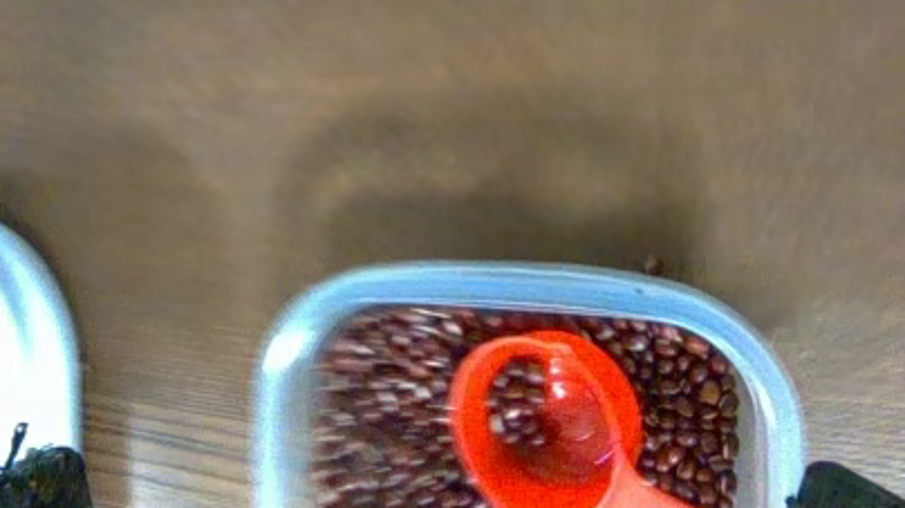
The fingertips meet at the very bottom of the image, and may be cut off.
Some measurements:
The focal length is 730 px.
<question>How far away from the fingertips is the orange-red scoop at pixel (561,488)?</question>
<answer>Around 5.7 inches.</answer>
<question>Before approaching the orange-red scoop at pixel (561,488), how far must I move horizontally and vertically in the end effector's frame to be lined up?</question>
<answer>1.4 inches to the right / 3.9 inches down.</answer>
